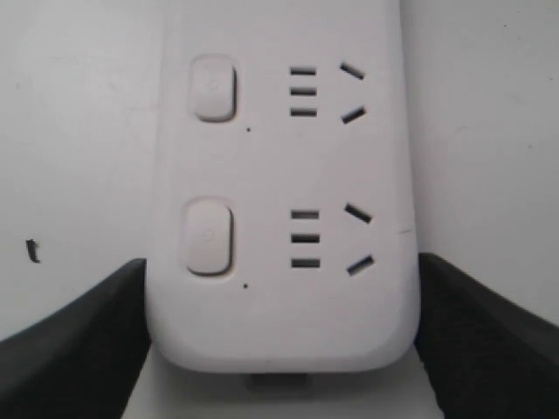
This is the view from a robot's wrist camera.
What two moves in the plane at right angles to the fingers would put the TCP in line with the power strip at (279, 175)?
Left 0.1 cm and up 3.8 cm.
